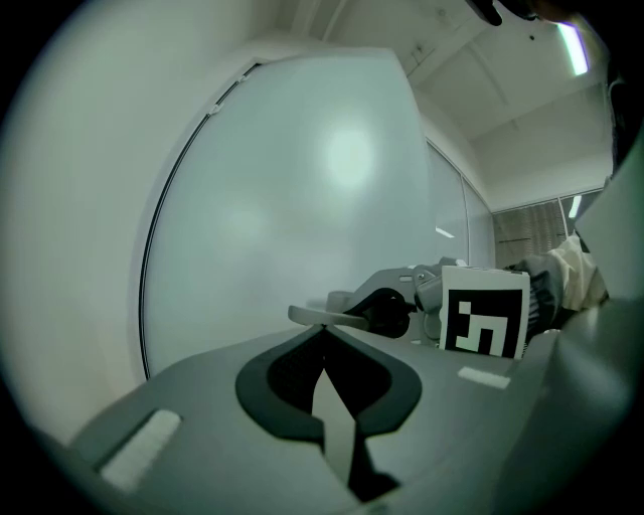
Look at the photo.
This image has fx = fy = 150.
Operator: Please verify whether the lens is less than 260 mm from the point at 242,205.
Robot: No
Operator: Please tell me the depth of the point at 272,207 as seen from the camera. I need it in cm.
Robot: 57.1 cm
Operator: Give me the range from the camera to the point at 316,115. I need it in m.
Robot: 0.659 m
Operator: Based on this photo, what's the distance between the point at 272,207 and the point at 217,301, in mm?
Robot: 415 mm
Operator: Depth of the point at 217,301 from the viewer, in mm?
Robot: 485 mm
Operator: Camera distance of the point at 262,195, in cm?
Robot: 56.0 cm
